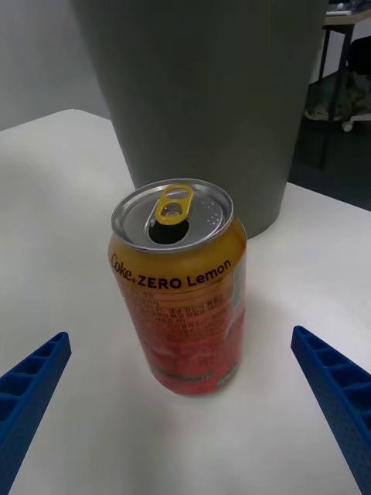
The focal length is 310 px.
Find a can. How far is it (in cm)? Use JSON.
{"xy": [186, 294], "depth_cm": 12.6}
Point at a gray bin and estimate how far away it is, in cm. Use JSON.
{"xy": [209, 100], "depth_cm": 20.9}
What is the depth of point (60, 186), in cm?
45.0
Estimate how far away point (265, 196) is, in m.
0.287
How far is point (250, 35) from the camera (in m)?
0.183
